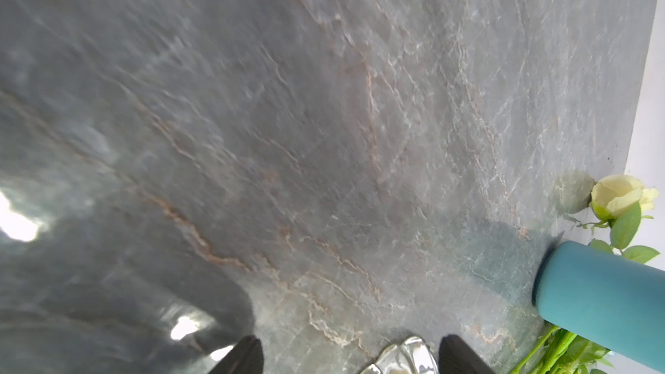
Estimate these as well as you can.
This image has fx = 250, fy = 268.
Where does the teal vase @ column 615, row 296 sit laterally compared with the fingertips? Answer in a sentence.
Centering the tool tip on the teal vase @ column 615, row 296 calls for a sideways translation of 0.272 m right.

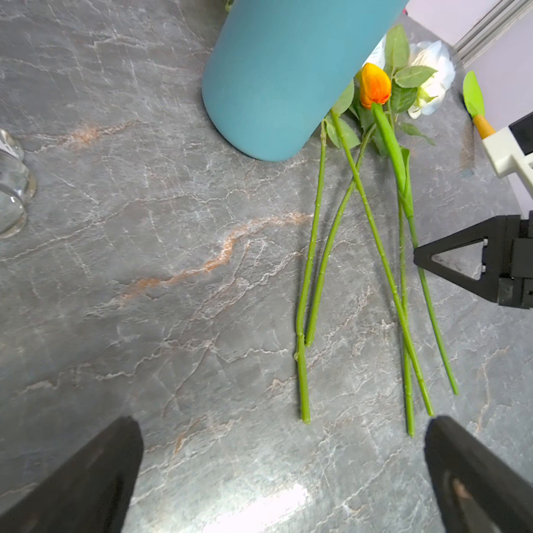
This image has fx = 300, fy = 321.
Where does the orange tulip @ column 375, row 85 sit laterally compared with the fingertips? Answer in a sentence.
Centering the tool tip on the orange tulip @ column 375, row 85 calls for a sideways translation of 0.101 m right.

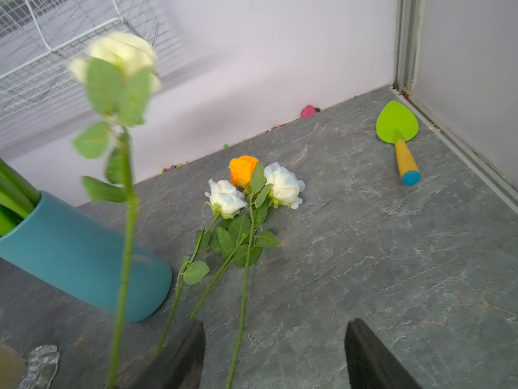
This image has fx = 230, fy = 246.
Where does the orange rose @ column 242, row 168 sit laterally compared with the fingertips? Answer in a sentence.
Centering the tool tip on the orange rose @ column 242, row 168 calls for a sideways translation of 0.058 m left.

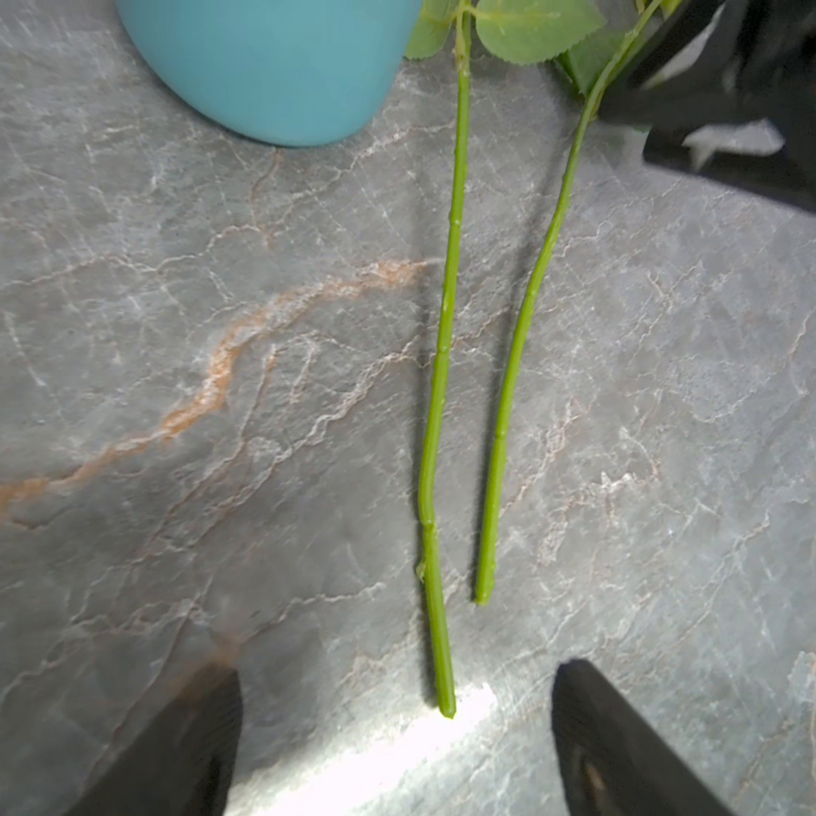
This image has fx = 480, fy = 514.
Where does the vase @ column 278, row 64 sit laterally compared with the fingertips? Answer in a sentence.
Centering the tool tip on the vase @ column 278, row 64 calls for a sideways translation of 0.034 m left.

